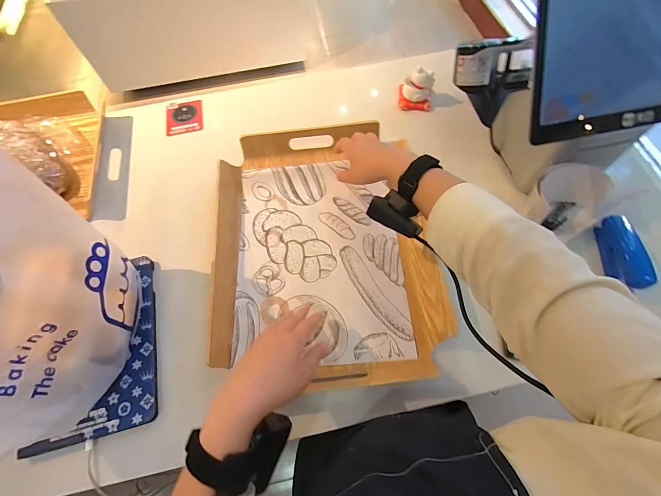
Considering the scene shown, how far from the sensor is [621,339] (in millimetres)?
220

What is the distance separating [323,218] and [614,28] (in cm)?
68.2

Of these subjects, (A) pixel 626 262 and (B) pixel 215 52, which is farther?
(B) pixel 215 52

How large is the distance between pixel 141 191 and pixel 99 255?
0.721 feet

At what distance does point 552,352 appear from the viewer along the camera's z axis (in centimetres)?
24.2

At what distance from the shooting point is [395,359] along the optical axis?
17.56 inches

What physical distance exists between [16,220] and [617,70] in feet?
3.306

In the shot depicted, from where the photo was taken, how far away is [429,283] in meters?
0.476

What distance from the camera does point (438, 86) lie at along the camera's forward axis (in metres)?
0.670

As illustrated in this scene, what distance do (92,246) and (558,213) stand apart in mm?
681

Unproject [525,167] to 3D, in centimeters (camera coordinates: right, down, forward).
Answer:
(32.1, -13.2, 53.8)

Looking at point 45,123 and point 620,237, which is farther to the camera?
point 45,123

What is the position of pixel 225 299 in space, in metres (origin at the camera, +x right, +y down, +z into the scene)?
(-0.153, 0.075, 0.474)

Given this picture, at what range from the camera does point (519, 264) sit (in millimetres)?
275

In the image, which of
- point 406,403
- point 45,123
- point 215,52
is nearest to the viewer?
point 406,403

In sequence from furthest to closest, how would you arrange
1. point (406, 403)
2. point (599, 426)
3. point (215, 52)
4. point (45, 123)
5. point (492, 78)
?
1. point (215, 52)
2. point (45, 123)
3. point (492, 78)
4. point (406, 403)
5. point (599, 426)

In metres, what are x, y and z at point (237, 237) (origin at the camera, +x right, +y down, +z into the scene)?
(-0.153, -0.017, 0.537)

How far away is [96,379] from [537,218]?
0.629 m

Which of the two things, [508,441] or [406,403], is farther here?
[406,403]

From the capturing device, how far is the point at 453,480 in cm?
23.0

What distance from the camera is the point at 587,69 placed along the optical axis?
2.372 feet

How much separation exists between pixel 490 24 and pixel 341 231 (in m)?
2.181

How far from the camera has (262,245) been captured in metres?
0.532
